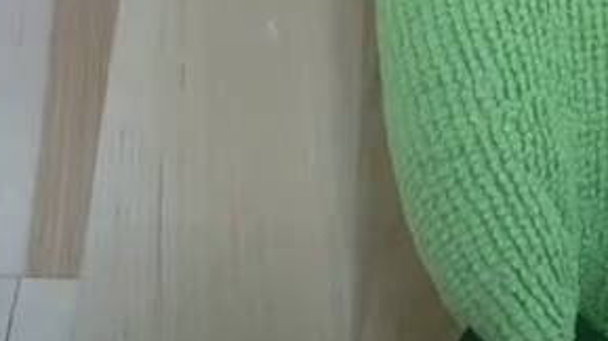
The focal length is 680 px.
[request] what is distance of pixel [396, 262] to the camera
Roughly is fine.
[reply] The camera is 11 centimeters from pixel [396, 262].
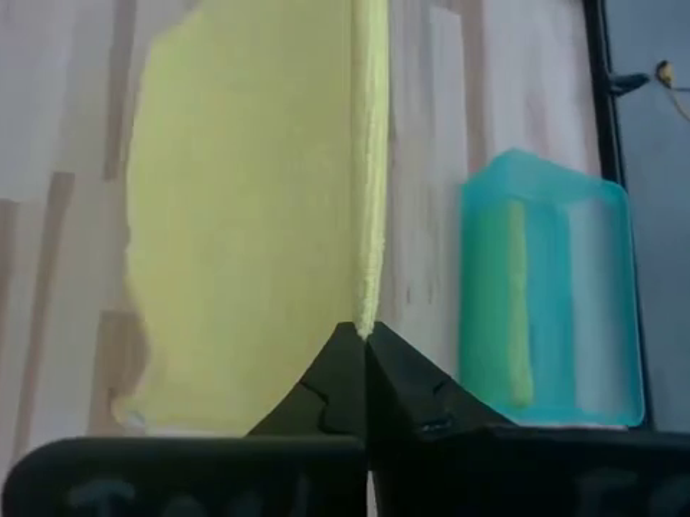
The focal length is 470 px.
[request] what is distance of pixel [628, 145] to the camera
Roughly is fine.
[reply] The camera is 232 centimeters from pixel [628, 145].
